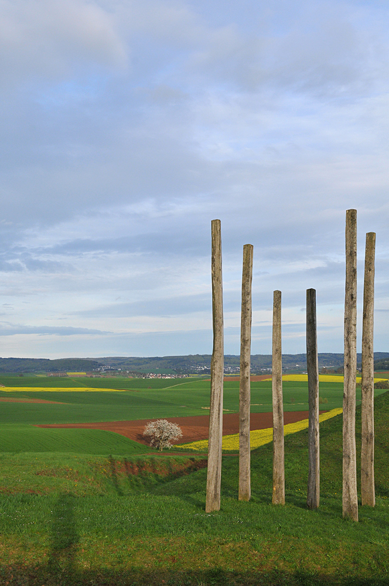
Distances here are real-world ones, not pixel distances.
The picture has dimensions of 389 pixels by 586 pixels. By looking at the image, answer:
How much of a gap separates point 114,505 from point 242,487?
4.57 m

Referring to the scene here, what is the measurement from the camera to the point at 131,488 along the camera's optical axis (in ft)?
82.4

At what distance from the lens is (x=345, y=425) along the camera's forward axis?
44.5 feet

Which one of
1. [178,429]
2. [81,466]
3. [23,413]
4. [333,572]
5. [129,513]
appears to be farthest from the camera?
[23,413]

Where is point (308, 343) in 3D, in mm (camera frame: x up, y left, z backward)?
(-1806, -4109, -14930)

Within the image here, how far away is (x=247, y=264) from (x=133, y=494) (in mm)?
14049

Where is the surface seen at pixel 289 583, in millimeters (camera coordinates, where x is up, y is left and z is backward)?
(-6408, -2089, -9141)

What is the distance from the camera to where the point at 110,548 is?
33.9 feet

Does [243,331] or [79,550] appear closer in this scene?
[79,550]

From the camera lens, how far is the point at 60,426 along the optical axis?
5281 centimetres

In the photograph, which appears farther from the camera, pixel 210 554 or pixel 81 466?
pixel 81 466

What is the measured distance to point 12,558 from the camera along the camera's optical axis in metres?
9.96

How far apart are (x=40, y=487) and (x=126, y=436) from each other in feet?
90.1

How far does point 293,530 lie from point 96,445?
32.4 metres

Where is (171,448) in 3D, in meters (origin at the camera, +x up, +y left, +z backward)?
(-15.79, 2.29, -42.03)

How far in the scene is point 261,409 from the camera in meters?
73.1

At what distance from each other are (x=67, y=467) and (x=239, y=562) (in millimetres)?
16581

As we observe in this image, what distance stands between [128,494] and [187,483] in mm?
3491

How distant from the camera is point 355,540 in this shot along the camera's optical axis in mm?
10961

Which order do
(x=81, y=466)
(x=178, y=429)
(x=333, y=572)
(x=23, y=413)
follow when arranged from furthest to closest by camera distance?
(x=23, y=413) → (x=178, y=429) → (x=81, y=466) → (x=333, y=572)

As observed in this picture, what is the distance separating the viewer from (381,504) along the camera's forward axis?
48.3 feet

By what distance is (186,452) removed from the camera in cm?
3884
